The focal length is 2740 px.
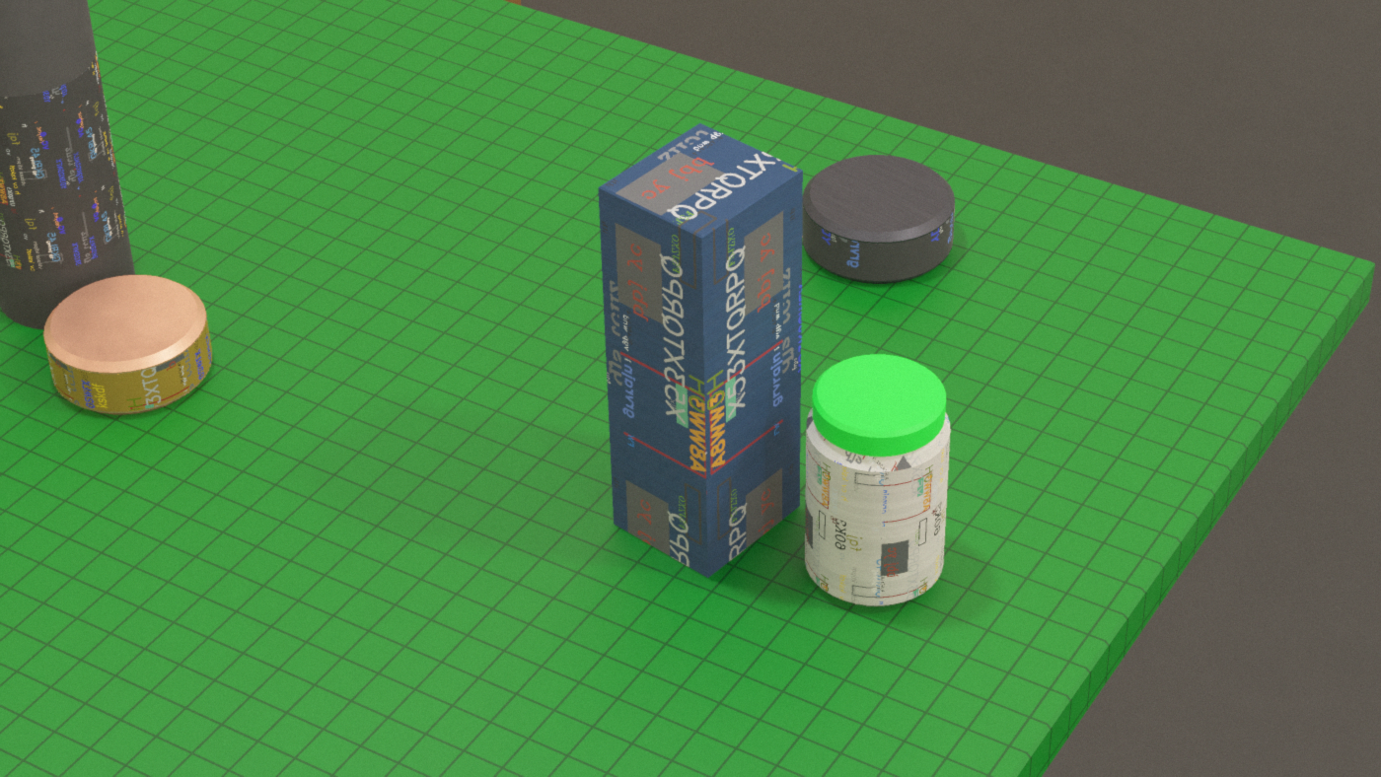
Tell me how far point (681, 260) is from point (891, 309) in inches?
11.82

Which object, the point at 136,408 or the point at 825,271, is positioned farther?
the point at 825,271

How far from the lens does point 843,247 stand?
1.507 meters

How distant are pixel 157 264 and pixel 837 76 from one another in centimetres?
193.3

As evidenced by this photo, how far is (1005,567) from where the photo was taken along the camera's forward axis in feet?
4.378

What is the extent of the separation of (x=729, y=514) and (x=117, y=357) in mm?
340

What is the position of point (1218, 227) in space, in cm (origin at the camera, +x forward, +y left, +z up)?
(155.8, -30.0, 9.2)

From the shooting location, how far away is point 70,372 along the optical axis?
1.427 meters

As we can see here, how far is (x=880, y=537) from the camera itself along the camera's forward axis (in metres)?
1.279

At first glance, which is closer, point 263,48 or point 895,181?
point 895,181

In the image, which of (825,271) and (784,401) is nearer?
(784,401)

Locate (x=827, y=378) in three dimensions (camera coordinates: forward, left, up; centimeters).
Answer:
(127.8, -6.4, 0.5)

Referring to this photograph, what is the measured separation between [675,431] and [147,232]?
16.91 inches

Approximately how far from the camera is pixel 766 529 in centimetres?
135.6

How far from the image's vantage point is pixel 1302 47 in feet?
11.241

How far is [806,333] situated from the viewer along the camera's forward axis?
4.875 ft

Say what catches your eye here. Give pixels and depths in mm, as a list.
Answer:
- can [878, 219]: 1509 mm

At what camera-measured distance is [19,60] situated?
139.6 cm
